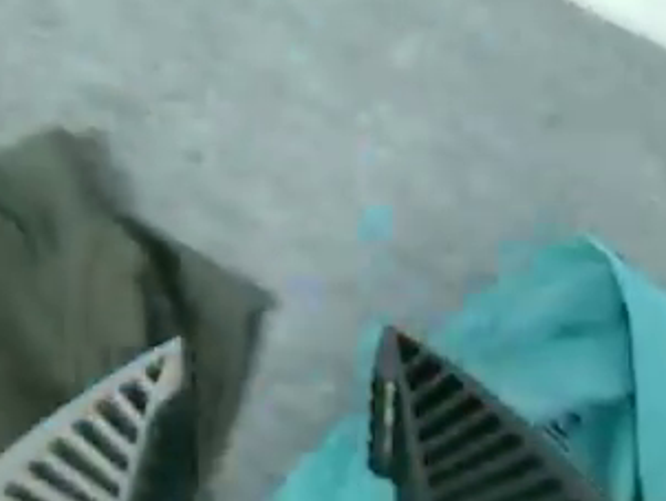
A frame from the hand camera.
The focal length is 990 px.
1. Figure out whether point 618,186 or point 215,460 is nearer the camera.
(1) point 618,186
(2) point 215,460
2
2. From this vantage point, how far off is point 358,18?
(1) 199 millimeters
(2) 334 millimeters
2
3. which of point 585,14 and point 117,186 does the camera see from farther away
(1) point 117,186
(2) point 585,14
2
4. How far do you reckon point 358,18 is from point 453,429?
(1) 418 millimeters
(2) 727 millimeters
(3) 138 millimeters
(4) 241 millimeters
4
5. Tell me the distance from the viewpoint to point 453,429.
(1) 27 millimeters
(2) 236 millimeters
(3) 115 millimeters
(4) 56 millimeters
3
